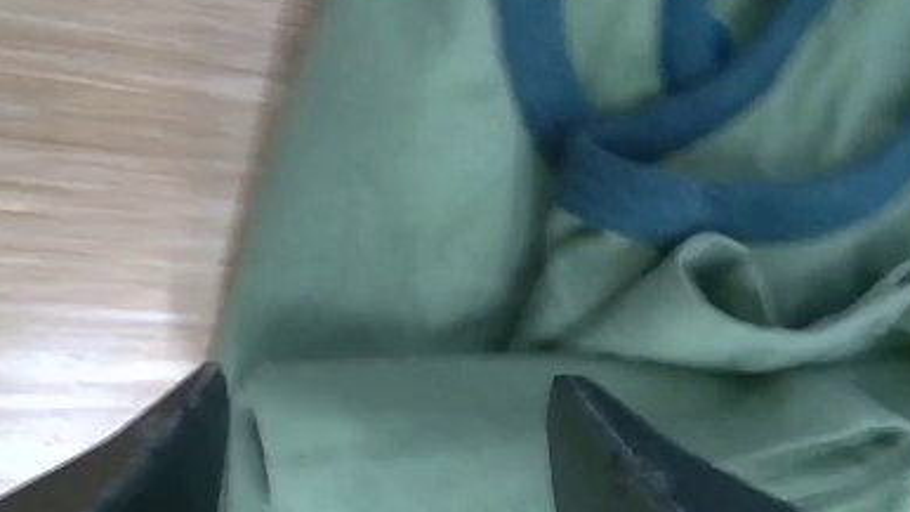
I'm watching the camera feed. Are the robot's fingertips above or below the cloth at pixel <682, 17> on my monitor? Below.
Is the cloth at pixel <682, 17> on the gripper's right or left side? Right.
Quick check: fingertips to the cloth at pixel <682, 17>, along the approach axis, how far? About 4.0 inches.
